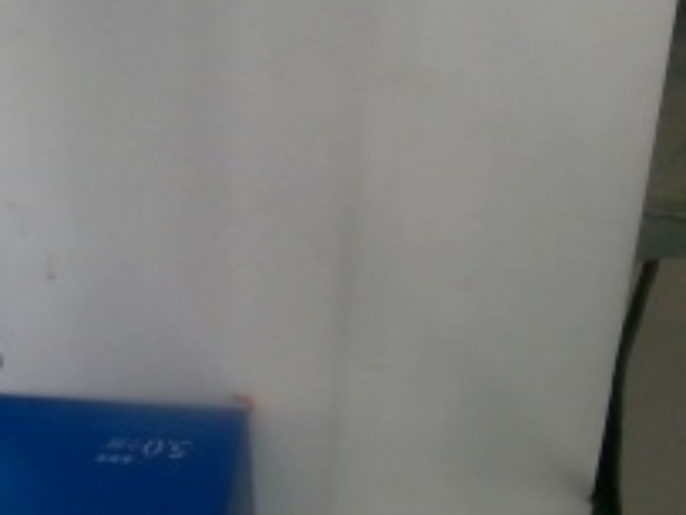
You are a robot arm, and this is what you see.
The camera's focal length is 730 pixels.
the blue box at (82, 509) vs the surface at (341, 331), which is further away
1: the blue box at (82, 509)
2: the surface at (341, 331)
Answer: 2
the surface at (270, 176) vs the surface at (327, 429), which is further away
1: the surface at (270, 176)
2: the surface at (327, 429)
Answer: 2
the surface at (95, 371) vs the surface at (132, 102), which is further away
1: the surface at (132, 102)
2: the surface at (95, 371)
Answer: 2
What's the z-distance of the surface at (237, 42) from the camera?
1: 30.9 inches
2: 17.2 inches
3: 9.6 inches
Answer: 3
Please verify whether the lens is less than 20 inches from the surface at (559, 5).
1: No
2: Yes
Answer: 2
